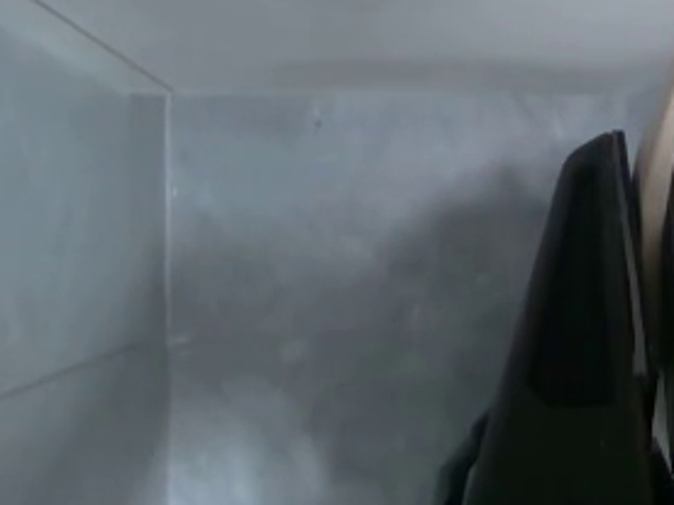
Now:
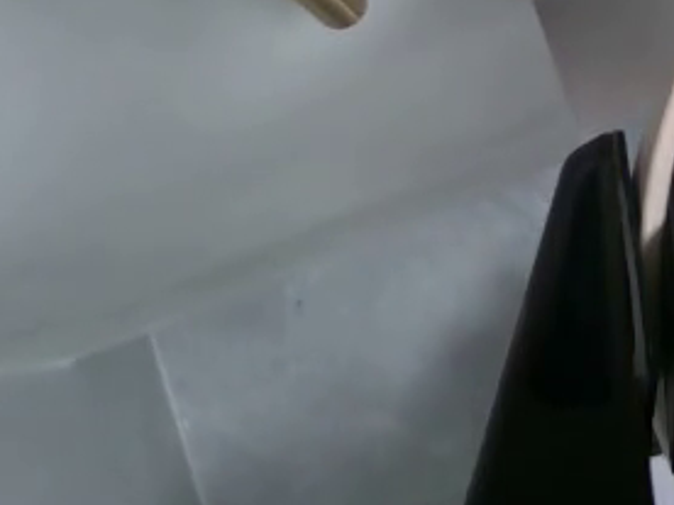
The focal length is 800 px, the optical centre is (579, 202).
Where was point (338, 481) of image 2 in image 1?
[301, 288]
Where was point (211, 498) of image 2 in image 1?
[174, 267]
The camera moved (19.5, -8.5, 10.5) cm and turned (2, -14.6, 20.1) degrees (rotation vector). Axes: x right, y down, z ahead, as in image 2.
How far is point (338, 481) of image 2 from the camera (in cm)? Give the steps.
Match in image 1: (301, 288)
Lens distortion: small
Corrected for the turn = (301, 288) rotated by (-2, 14.6, -20.1) degrees = (559, 363)
Shift in x = 559 - 338 = 221 px
Pixels from centre = 559 - 579 = -20 px
Depth = (focal length · move right - pixels from centre · move ahead) / shift = (800 · 19.5 - (-20) · 10.5) / 221 = (15600 - (-210)) / 221 = 15810 / 221 = 71.5 cm
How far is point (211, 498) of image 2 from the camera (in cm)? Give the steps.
Match in image 1: (174, 267)
Lens distortion: small
Corrected for the turn = (174, 267) rotated by (-2, 14.6, -20.1) degrees = (447, 380)
Shift in x = 447 - 211 = 236 px
Pixels from centre = 447 - 579 = -132 px
Depth = (focal length · move right - pixels from centre · move ahead) / shift = (800 · 19.5 - (-132) · 10.5) / 236 = (15600 - (-1386)) / 236 = 16986 / 236 = 72.0 cm
